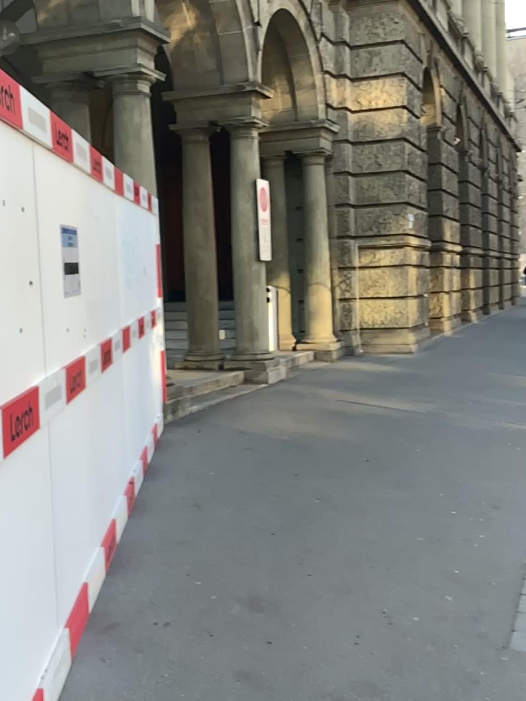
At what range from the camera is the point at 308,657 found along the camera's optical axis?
141 inches

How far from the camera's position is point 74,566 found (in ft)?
13.2

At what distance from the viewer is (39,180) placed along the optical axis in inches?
131

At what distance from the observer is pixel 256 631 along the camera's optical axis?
12.6 feet

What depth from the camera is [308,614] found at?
399cm

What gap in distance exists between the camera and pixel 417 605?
406 centimetres

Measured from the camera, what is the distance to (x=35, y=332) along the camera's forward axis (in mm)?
3155

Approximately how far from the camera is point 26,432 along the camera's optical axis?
297cm

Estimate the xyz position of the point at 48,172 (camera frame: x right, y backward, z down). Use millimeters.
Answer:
(-809, -3486, -673)

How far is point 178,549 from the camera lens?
4.86 m
